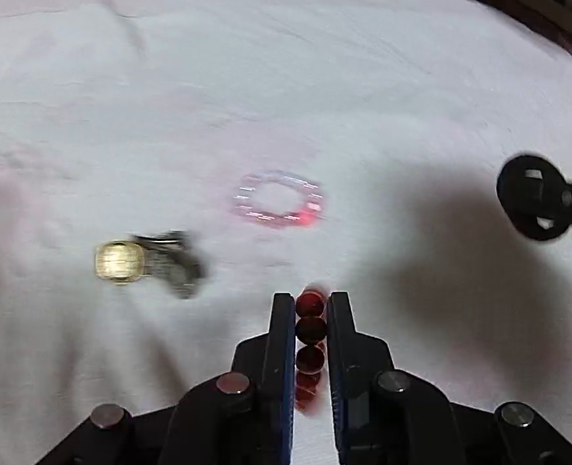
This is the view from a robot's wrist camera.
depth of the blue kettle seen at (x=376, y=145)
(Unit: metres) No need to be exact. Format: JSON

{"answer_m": null}

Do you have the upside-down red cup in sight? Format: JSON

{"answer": false}

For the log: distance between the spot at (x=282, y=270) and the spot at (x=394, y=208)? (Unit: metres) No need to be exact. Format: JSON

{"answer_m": 0.08}

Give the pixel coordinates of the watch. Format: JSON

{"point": [148, 263]}

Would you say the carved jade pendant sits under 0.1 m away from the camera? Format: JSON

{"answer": null}

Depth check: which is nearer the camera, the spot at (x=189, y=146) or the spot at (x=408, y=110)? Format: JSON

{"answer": "spot at (x=189, y=146)"}

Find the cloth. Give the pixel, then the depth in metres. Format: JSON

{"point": [371, 66], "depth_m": 0.35}

